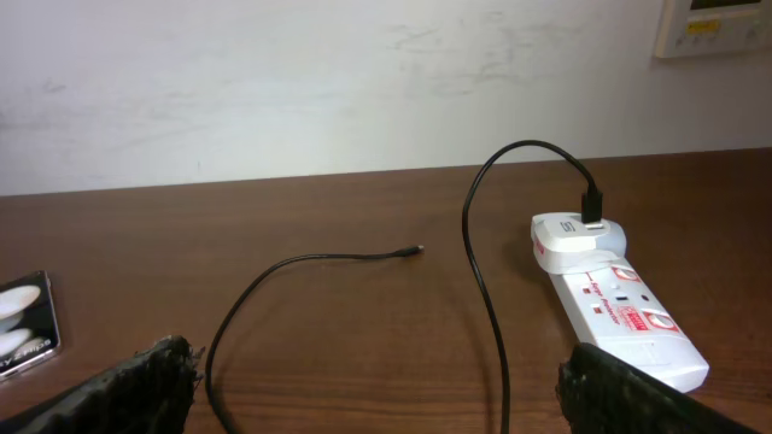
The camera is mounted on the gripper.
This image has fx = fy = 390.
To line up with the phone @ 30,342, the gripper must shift left.
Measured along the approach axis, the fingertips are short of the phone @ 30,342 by 0.203 meters.
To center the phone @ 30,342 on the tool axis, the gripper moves 0.326 meters left and 0.184 meters down.
